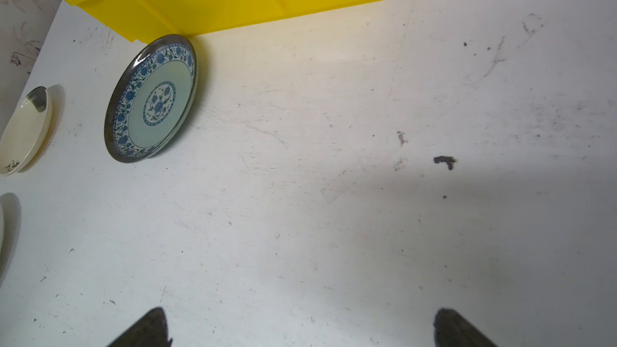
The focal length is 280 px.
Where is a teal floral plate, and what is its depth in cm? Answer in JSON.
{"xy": [151, 98], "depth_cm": 33.5}
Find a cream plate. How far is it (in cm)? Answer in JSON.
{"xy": [23, 132], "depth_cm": 49.7}
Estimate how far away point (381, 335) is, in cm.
16.0
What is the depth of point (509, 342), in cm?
13.5
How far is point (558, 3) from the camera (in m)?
0.168
